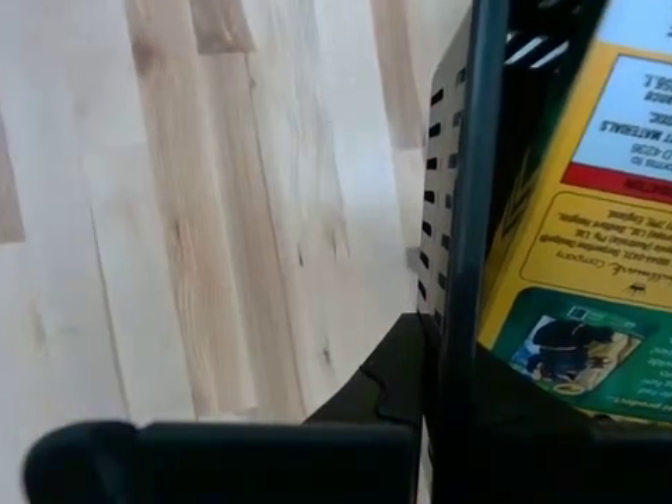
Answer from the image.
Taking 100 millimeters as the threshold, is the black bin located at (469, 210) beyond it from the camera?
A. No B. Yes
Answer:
A
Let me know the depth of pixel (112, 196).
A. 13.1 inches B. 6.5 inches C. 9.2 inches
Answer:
A
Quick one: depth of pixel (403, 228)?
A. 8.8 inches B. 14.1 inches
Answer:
B
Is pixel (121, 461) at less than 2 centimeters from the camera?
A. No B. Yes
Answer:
A
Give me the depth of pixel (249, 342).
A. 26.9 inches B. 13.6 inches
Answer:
B
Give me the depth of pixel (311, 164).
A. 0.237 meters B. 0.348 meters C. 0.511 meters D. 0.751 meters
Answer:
B
